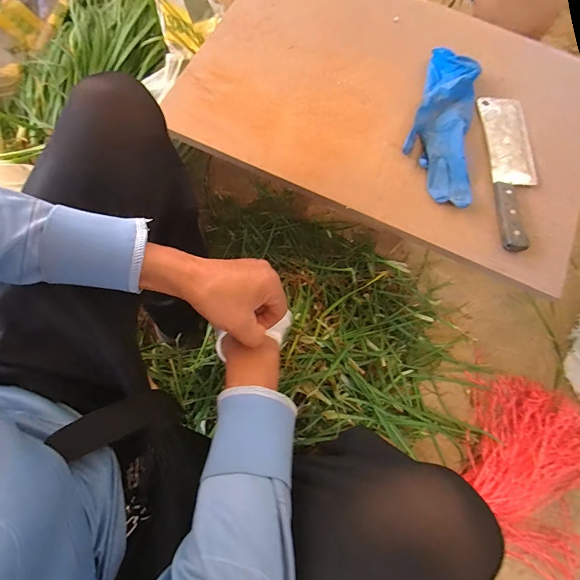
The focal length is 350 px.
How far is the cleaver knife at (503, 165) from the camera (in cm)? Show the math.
Opposite edges: (499, 98), (526, 249)
Actual span across the line of sight ≈ 21.9 cm
Span in the image = sqrt((526 - 499)^2 + (249 - 98)^2) = 153 px
Depth = focal length * actual span / span in the image = 350 * 21.9 / 153 = 50.1 cm
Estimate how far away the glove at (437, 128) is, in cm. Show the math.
Opposite edges: (446, 48), (435, 202)
Actual span across the line of sight ≈ 22.0 cm
Span in the image = sqrt((446 - 435)^2 + (202 - 48)^2) = 154 px
Depth = focal length * actual span / span in the image = 350 * 22.0 / 154 = 50.0 cm
